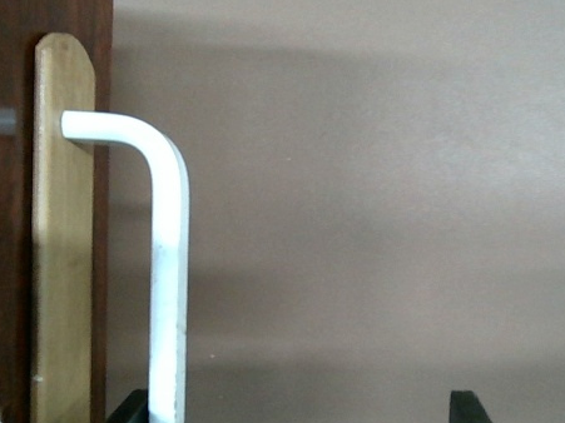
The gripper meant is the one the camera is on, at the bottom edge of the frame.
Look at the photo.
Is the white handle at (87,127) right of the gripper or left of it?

left

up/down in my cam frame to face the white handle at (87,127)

up

